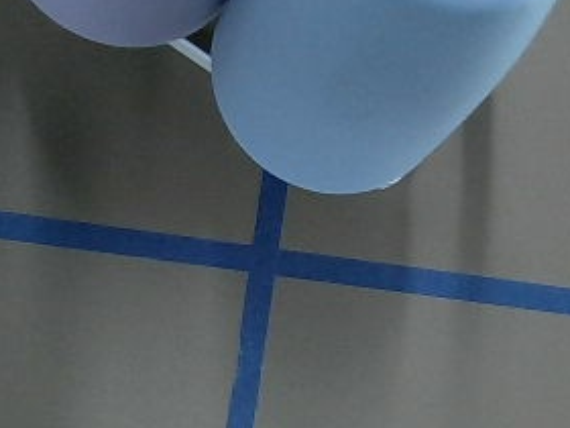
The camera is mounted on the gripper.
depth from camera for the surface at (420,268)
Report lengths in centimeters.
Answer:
35.1
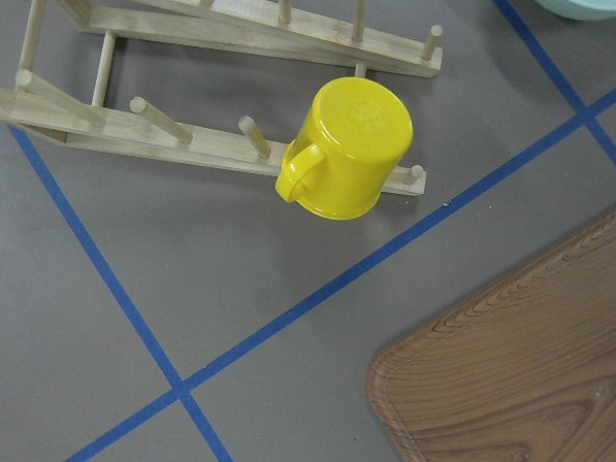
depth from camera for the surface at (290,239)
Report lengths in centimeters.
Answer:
39.5
